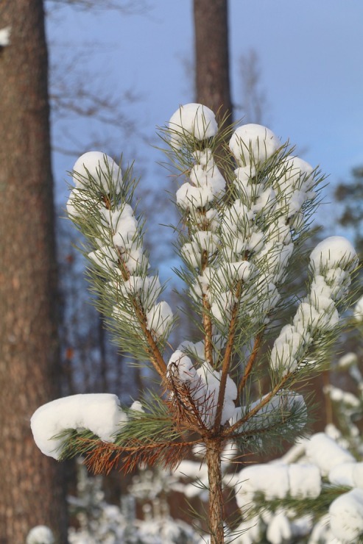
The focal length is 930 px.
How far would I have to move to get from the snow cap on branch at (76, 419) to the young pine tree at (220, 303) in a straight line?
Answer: 0.9 ft
